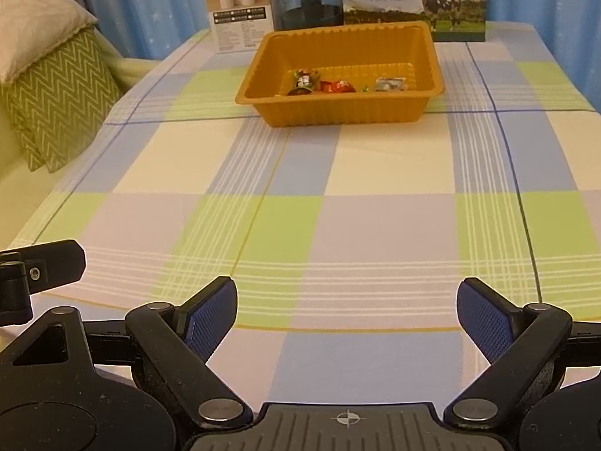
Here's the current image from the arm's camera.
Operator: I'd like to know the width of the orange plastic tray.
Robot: about 0.274 m
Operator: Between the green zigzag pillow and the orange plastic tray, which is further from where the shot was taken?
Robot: the green zigzag pillow
